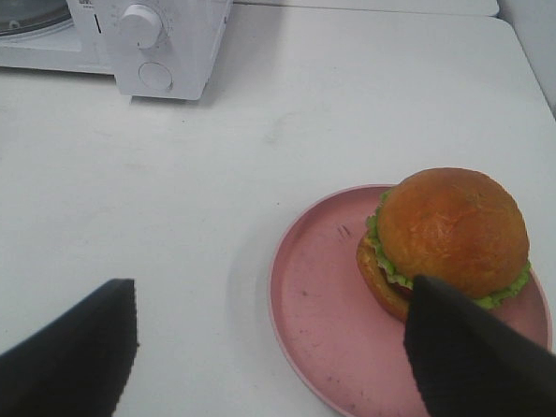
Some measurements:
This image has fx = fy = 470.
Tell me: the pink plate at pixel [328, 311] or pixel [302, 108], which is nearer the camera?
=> The pink plate at pixel [328, 311]
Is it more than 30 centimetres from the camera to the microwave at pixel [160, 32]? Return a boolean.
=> True
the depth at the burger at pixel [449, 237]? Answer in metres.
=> Approximately 0.313 metres
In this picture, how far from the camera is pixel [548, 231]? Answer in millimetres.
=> Approximately 441 millimetres
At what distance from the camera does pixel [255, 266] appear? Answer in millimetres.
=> Approximately 407 millimetres
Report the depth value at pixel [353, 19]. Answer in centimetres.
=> Approximately 67.6 centimetres
